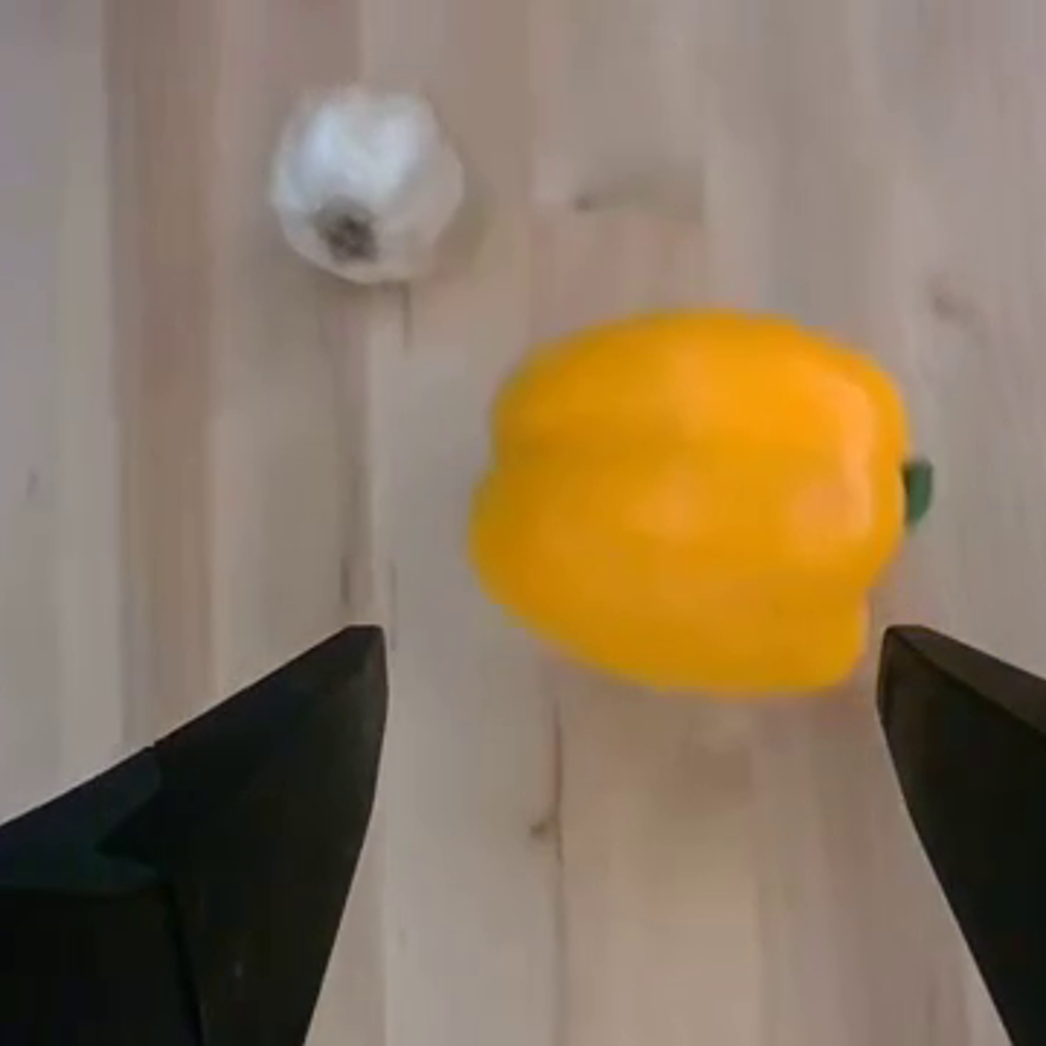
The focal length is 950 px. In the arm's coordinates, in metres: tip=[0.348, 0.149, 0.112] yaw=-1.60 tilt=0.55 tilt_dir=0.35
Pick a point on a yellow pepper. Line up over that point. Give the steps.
Yellow pepper: at (695, 501)
Spot straight below the gripper: (707, 672)
Offset right in the picture ≈ 0.000 m
Offset up in the picture ≈ 0.028 m
Picture right, in the arm's axes = (cos(yaw), sin(yaw)) = (cos(-1.60), sin(-1.60)) = (-0.029, -1.000)
Picture up, in the arm's axes = (-sin(yaw), cos(yaw)) = (1.000, -0.029)
Move = offset right × picture right + offset up × picture up = 0.000 × (-0.029, -1.000) + 0.028 × (1.000, -0.029) = (0.028, -0.001) m
Target = tip + move = (0.348, 0.149) + (0.028, -0.001) = (0.376, 0.148) m
Length of the move = √(0.028² + (-0.001)²) = 0.028 m
Lined up to begin with (within 0.02 m)? 0.028 ≥ 0.02, so no
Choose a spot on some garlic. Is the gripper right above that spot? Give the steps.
Garlic: at (364, 184)
Spot straight below the gripper: (707, 672)
Offset right in the picture ≈ -0.073 m
Offset up in the picture ≈ 0.104 m
Picture right, in the arm's axes = (cos(yaw), sin(yaw)) = (cos(-1.60), sin(-1.60)) = (-0.029, -1.000)
Picture up, in the arm's axes = (-sin(yaw), cos(yaw)) = (1.000, -0.029)
Move = offset right × picture right + offset up × picture up = -0.073 × (-0.029, -1.000) + 0.104 × (1.000, -0.029) = (0.106, 0.070) m
Target = tip + move = (0.348, 0.149) + (0.106, 0.070) = (0.454, 0.219) m
Length of the move = √(0.106² + 0.070²) = 0.127 m
Lined up (within 0.02 m)? 0.127 ≥ 0.02, so no
